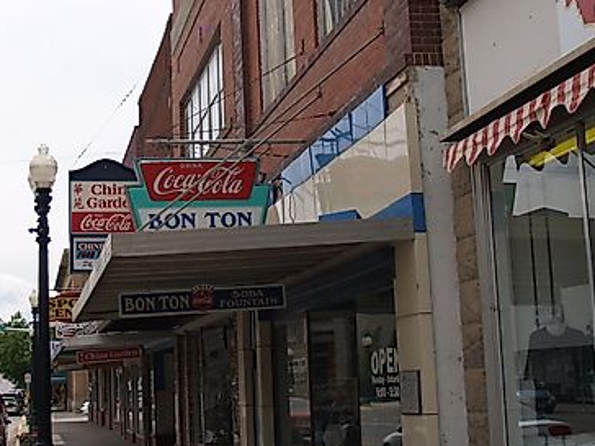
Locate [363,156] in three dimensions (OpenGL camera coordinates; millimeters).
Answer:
(635, 650, -11122)

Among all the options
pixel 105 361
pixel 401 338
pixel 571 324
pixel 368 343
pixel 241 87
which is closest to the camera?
pixel 571 324

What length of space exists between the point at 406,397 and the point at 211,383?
11676 millimetres

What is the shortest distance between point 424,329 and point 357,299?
2921mm

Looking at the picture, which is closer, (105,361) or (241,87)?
(241,87)

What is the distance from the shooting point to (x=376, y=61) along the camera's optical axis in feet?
36.0

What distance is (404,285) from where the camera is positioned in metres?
10.0

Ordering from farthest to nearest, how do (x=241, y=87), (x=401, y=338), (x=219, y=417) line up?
(x=219, y=417) → (x=241, y=87) → (x=401, y=338)

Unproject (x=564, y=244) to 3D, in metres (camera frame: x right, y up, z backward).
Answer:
(1.96, -0.15, -8.60)

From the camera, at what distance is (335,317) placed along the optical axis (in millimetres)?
13311

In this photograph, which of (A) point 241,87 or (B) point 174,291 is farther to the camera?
(A) point 241,87

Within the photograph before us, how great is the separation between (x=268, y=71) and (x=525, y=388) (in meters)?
7.85

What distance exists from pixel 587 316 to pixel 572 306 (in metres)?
0.21

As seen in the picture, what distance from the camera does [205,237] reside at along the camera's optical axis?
993cm

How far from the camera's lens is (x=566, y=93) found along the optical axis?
7.47m

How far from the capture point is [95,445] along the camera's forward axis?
34228 mm

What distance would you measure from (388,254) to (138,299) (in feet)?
12.4

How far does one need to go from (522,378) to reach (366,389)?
3690 millimetres

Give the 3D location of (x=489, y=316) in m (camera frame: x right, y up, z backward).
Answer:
(1.52, -0.74, -9.27)

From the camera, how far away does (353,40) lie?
462 inches

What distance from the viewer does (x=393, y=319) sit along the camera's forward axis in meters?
11.6

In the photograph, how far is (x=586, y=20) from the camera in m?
7.55

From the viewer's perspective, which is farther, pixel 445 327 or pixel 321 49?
pixel 321 49
